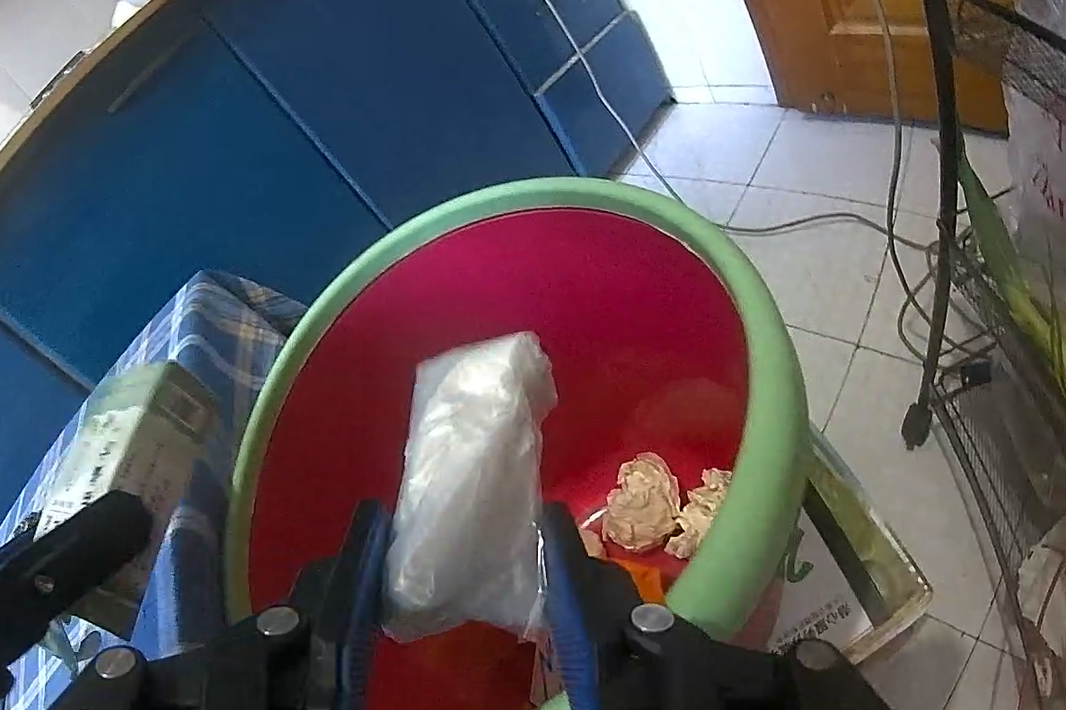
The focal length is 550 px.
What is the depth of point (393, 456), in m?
0.321
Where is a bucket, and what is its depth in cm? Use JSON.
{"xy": [657, 326], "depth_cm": 25.2}
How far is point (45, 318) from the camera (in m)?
0.562
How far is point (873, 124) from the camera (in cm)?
77.4
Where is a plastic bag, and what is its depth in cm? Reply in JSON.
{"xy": [463, 556], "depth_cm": 9.9}
